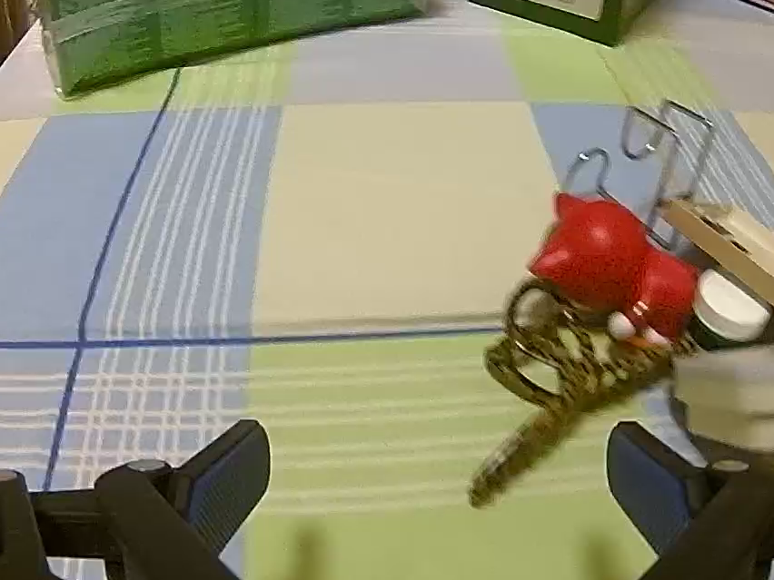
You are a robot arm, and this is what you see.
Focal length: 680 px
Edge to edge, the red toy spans 0.039 metres.
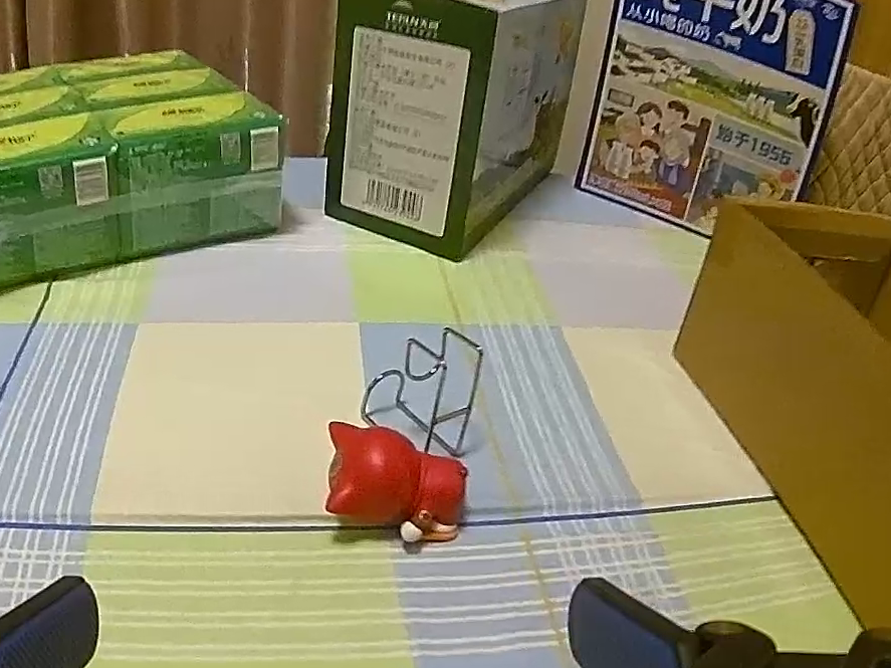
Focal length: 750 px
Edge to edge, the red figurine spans 0.042 metres.
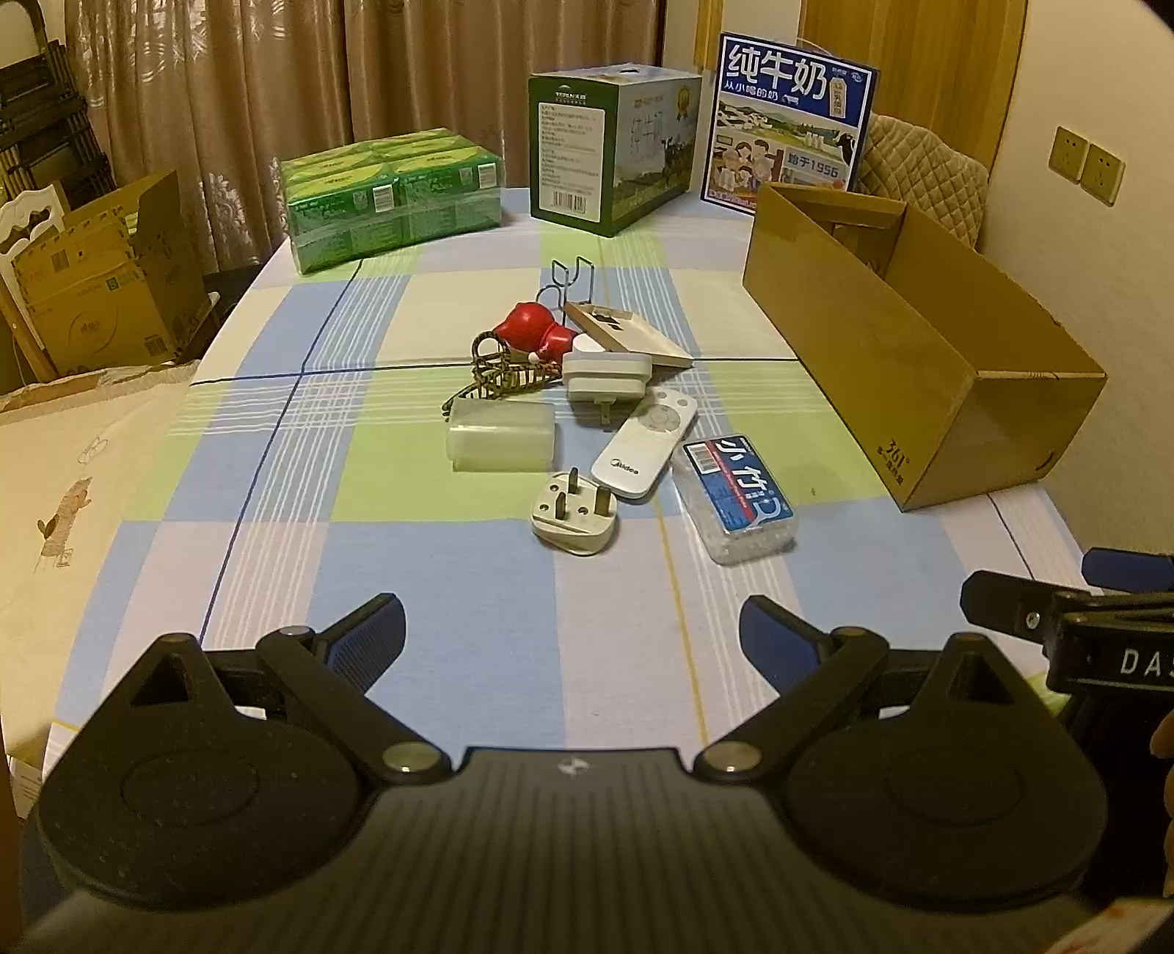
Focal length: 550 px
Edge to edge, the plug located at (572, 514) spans 0.052 metres.
